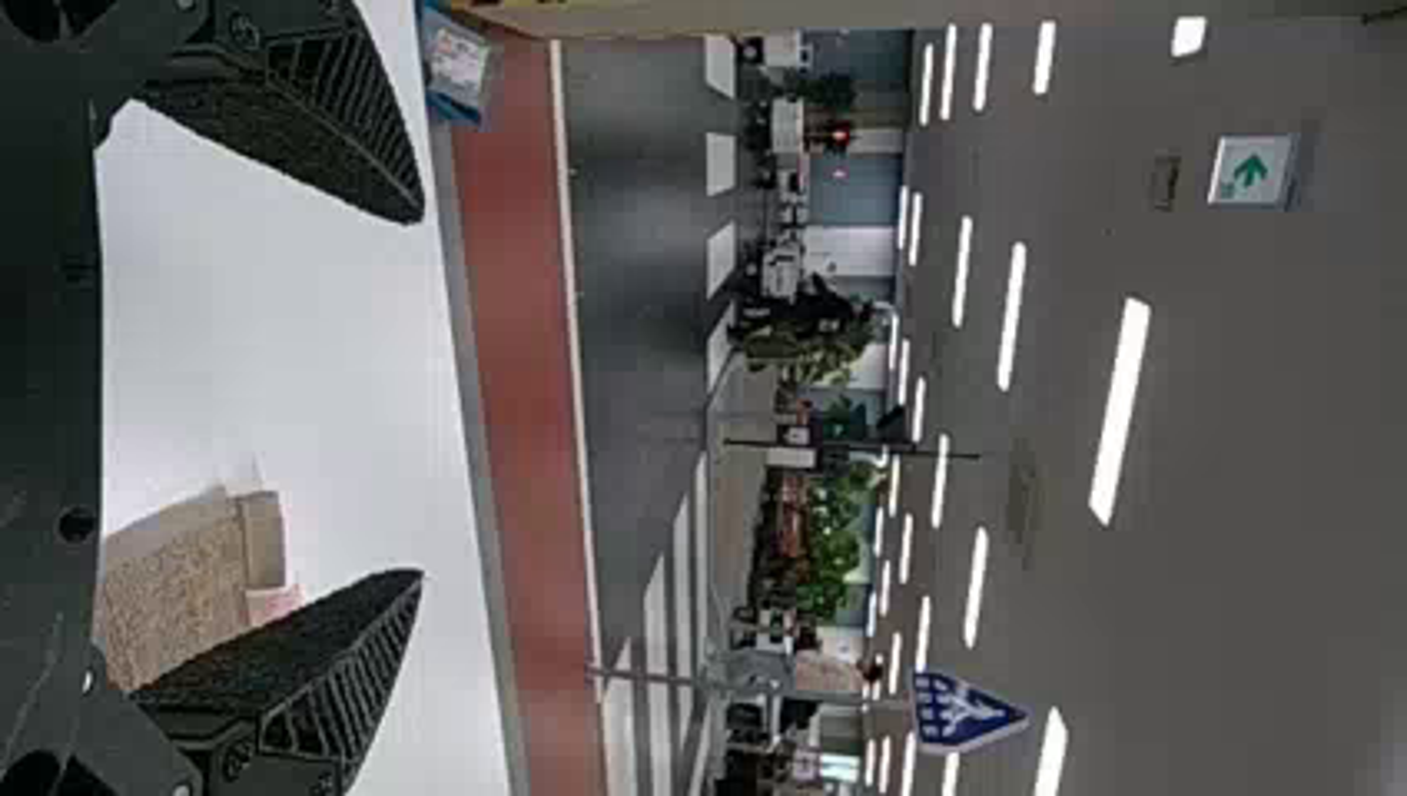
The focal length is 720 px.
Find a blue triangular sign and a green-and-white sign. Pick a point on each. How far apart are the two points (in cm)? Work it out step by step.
Blue triangular sign: at (963, 718), depth ~ 308.0 cm
Green-and-white sign: at (1252, 170), depth ~ 249.4 cm
Difference in the image plane ~ 232.6 cm
Depth difference = 308.0 - 249.4 = 58.6 cm
Straight-line distance = sqrt(difference in the image plane**2 + depth difference**2) = sqrt(232.6**2 + 58.6**2) = 239.9 cm
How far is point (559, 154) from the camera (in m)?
2.895
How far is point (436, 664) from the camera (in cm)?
46.5
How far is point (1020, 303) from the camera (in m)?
5.986
